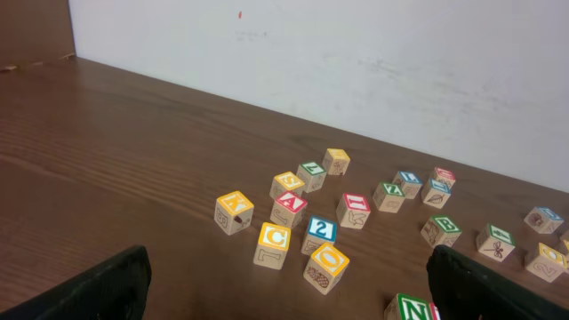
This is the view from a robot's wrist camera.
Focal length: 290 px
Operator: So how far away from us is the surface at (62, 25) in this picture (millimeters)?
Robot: 576 mm
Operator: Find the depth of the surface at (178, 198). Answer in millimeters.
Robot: 336 mm
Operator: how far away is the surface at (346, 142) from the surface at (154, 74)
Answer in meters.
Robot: 0.434 m
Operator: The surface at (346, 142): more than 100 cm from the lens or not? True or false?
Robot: false
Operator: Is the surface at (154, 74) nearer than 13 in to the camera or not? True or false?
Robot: false
